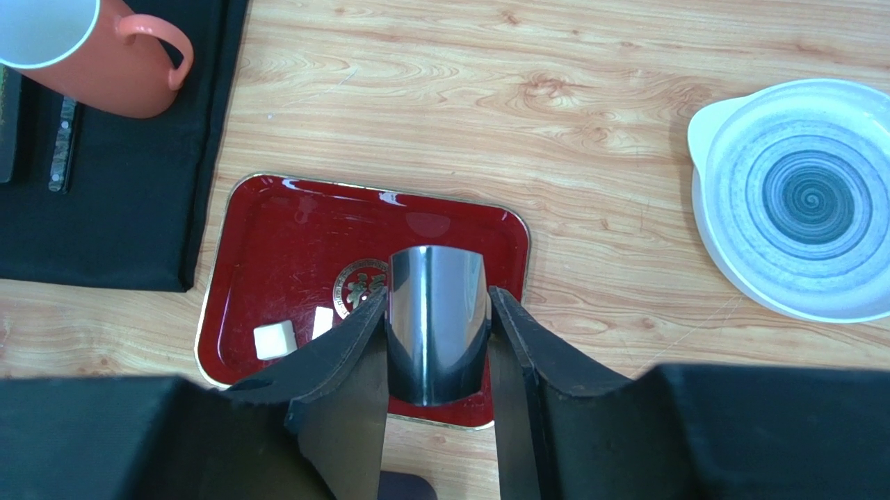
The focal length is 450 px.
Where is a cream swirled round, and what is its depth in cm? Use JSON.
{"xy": [789, 144], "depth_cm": 35.0}
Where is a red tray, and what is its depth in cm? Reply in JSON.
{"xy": [313, 235], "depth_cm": 36.2}
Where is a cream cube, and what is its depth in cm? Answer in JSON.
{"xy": [273, 335], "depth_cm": 33.7}
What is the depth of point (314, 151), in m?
0.38
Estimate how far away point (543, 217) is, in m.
0.36
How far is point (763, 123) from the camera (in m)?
0.35
